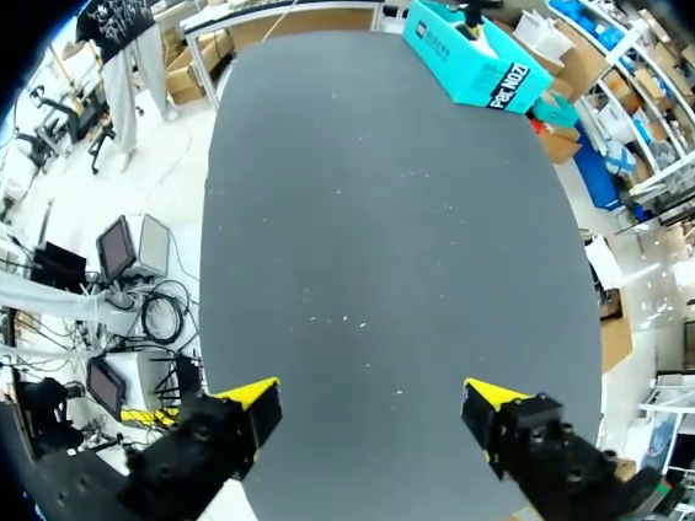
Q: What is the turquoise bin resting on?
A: The turquoise bin is on the far edge of the grey table.
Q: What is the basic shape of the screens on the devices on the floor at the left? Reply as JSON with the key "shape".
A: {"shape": "rectangular"}
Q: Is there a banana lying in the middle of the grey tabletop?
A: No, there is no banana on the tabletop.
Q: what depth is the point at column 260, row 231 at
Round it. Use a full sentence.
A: The point at column 260, row 231 appears at a camera distance of 0.34 m.
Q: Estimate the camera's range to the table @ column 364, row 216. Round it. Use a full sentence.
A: Looking through the camera, the table @ column 364, row 216 is about 0.35 m away.
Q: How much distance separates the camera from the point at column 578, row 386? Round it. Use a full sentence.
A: The estimated depth of the point at column 578, row 386 from the camera is 0.29 m.
